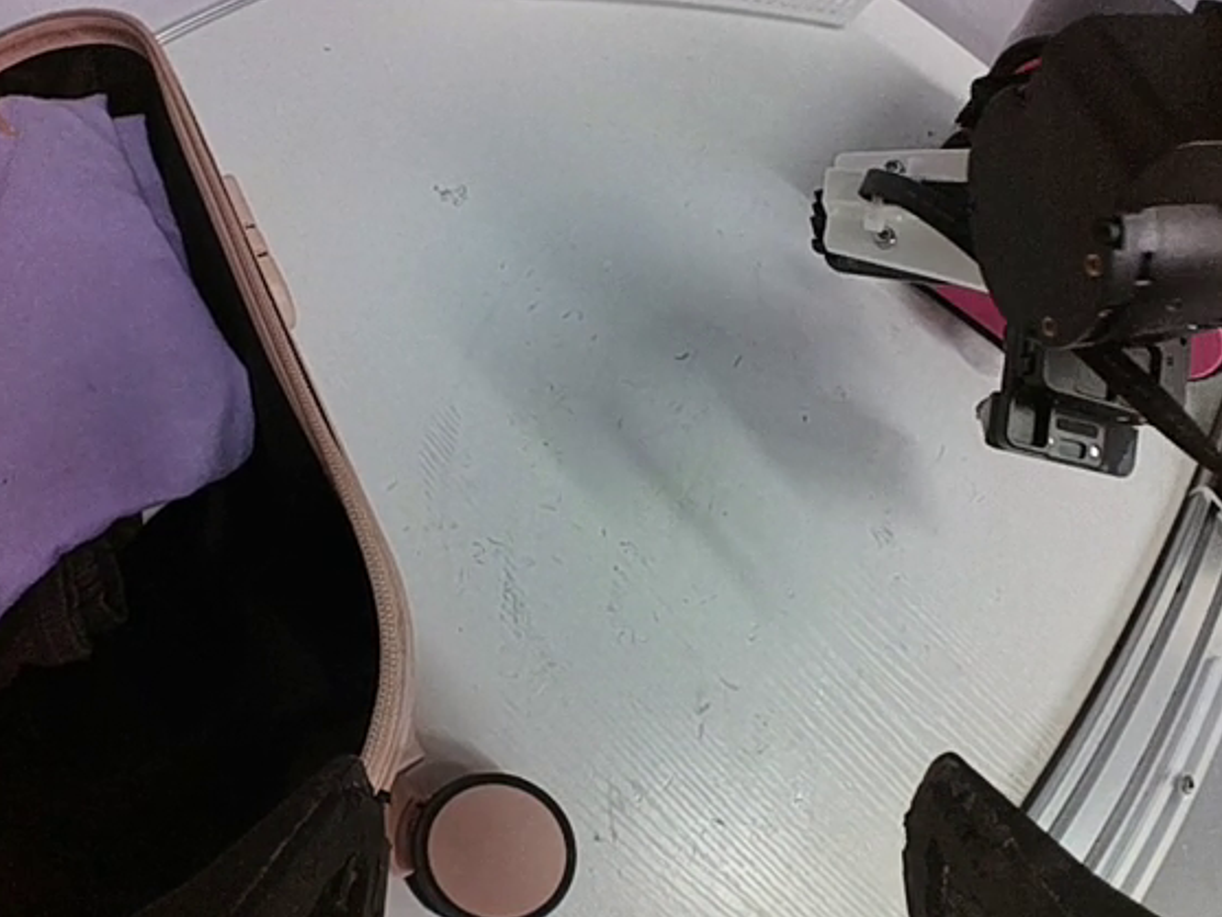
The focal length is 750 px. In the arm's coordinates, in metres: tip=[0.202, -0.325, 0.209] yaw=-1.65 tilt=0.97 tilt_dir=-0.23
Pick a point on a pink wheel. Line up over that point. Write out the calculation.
Pink wheel: at (494, 850)
Going straight down, the gripper lands at: (554, 800)
Error right in the picture ≈ -0.020 m
Error up in the picture ≈ -0.019 m
Picture right, in the arm's axes = (cos(yaw), sin(yaw)) = (cos(-1.65), sin(-1.65)) = (-0.079, -0.997)
Picture up, in the arm's axes = (-sin(yaw), cos(yaw)) = (0.997, -0.079)
Move = error right × picture right + error up × picture up = -0.020 × (-0.079, -0.997) + (-0.019) × (0.997, -0.079) = (-0.017, 0.021) m
New position = tip + move = (0.202, -0.325) + (-0.017, 0.021) = (0.185, -0.304) m
Distance to move = √((-0.017)² + 0.021²) = 0.027 m
Lined up before the move (within 0.02 m)? 0.027 ≥ 0.02, so no
